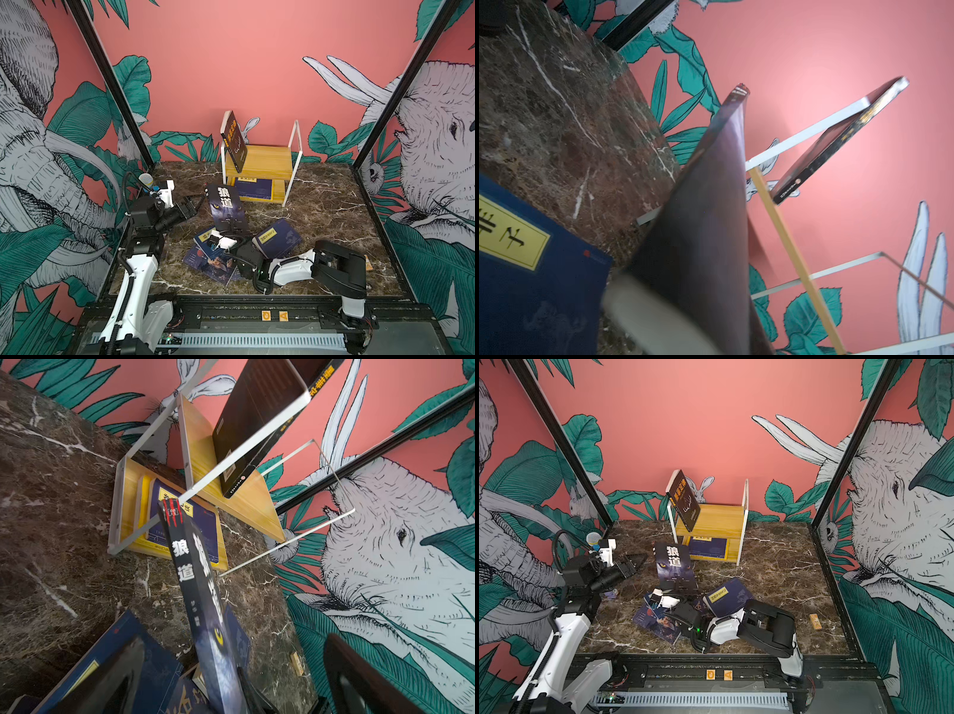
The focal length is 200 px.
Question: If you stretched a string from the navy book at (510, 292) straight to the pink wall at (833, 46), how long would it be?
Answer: 701mm.

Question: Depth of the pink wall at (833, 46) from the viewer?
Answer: 520mm.

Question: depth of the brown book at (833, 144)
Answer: 264mm.

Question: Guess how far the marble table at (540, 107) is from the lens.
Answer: 263mm.

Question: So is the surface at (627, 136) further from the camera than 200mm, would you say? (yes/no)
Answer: Yes.

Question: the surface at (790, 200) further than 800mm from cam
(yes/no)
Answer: No.

